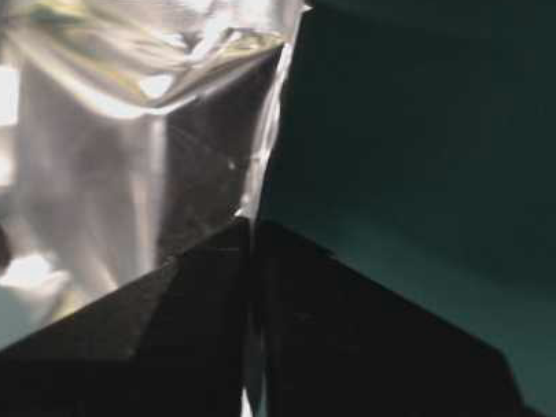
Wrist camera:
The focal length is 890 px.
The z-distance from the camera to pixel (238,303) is 13 cm.
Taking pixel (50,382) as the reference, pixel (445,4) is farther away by 10 cm.
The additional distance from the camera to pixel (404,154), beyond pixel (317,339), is 10 cm.
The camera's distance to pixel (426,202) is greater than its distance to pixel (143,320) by 9 cm.
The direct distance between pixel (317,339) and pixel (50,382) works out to 3 cm.
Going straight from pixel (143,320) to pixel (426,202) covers 10 cm.
